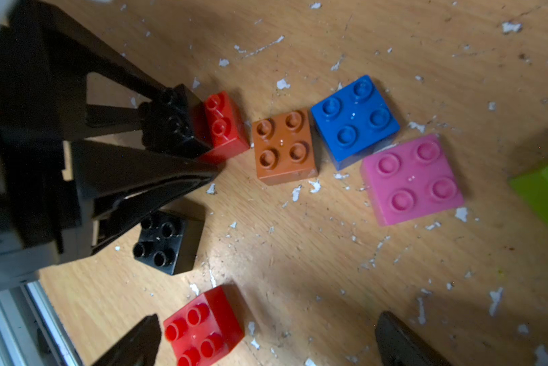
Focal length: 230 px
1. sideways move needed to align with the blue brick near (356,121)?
45 mm to the right
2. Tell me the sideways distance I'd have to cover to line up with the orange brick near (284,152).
11 mm to the right
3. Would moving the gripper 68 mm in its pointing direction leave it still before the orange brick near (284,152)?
no
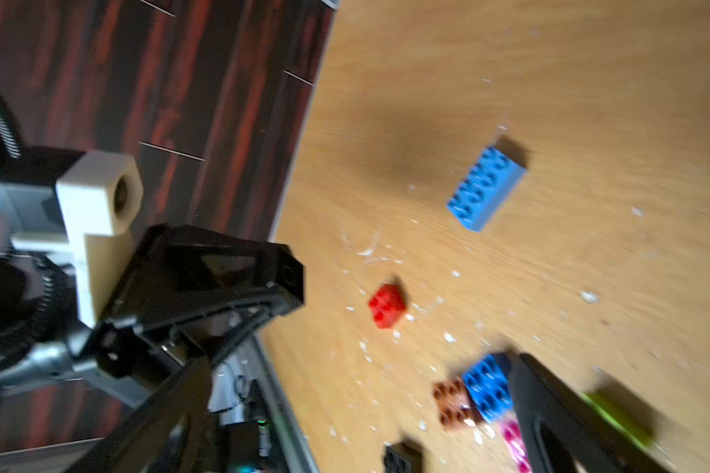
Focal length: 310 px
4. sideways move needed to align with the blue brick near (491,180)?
110 mm to the right
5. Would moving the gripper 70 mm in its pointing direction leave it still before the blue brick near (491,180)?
yes
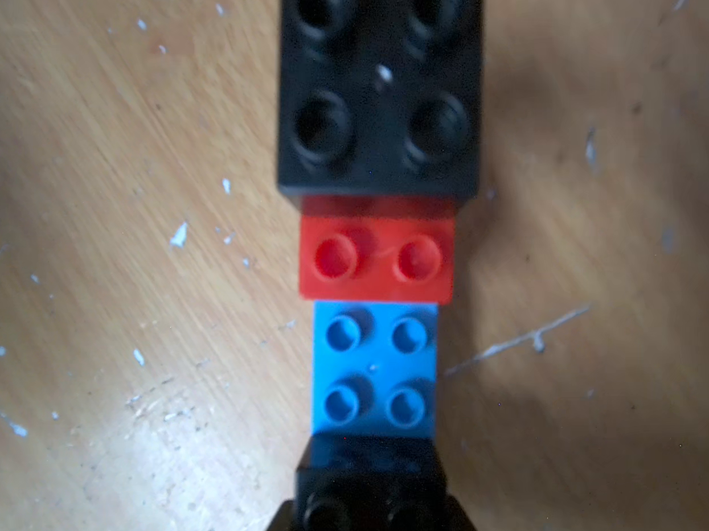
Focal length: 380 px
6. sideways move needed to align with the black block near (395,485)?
7 mm to the right
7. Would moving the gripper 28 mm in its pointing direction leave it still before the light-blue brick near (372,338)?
no
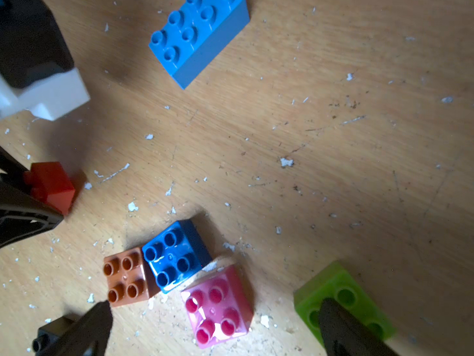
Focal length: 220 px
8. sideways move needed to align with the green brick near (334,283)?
59 mm to the right
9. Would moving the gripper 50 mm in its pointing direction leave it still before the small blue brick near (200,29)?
yes
